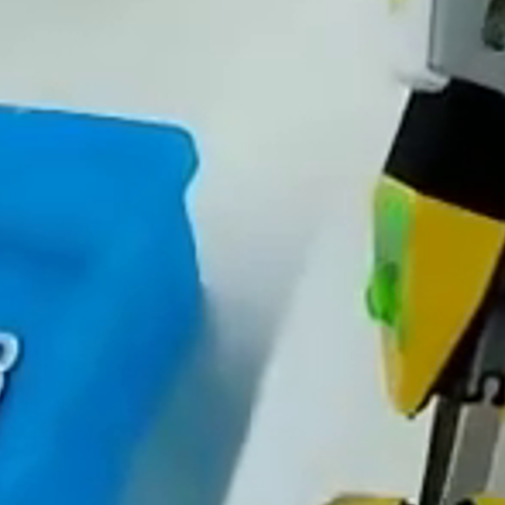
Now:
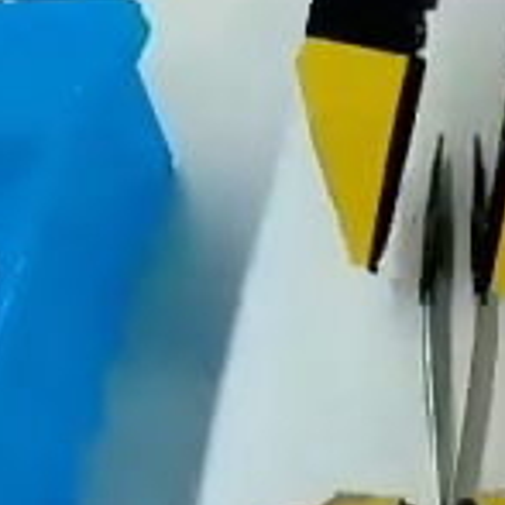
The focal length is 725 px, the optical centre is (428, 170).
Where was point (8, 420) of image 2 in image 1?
[44, 488]
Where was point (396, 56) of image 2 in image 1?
moved
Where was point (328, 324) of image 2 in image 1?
[335, 446]
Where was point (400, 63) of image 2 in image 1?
moved
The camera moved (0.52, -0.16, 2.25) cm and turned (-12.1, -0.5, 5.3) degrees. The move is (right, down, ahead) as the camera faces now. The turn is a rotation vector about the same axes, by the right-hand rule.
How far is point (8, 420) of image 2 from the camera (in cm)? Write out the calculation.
Same point in image 1: (44, 488)
Lens distortion: too large to triangulate
Estimated depth ~ 10.9 cm
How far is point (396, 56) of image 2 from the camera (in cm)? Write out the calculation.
Same point in image 1: it moved, so can't triangulate
Estimated depth ~ 13.0 cm
